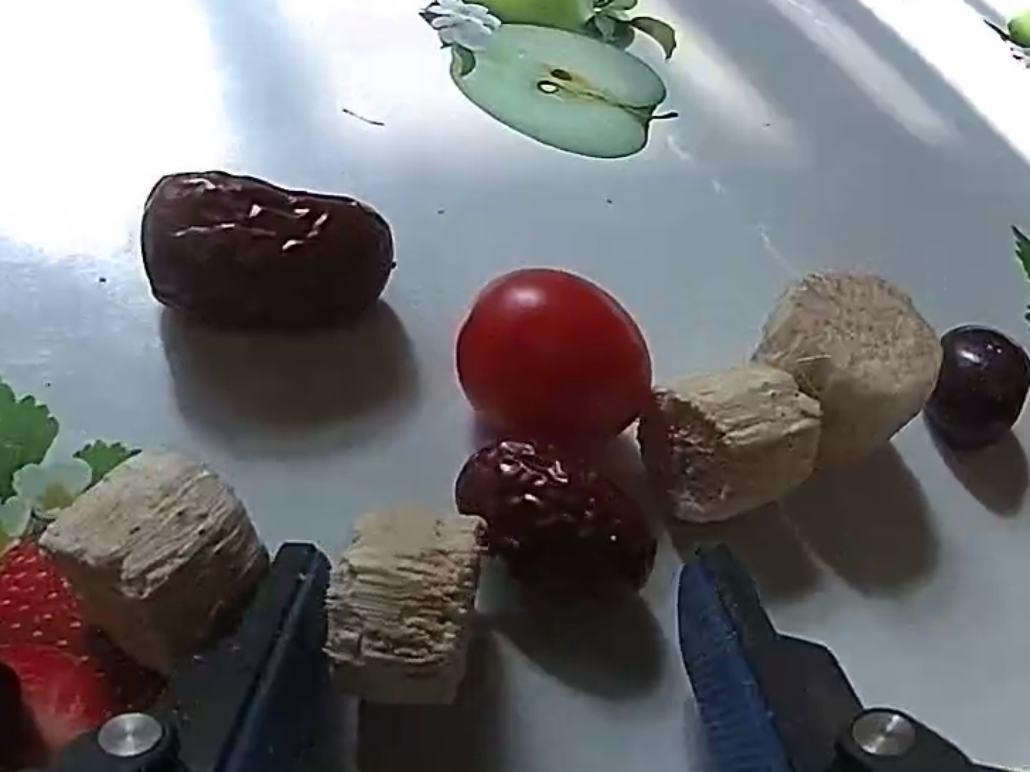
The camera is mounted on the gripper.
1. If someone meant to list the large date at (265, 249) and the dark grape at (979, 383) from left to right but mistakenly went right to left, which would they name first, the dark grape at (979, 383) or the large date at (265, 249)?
the dark grape
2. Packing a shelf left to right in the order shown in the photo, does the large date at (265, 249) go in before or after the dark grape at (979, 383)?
before
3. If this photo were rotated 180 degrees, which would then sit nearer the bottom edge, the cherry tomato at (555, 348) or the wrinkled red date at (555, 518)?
the cherry tomato
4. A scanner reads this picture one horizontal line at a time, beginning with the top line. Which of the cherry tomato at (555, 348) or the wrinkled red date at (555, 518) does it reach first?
the cherry tomato
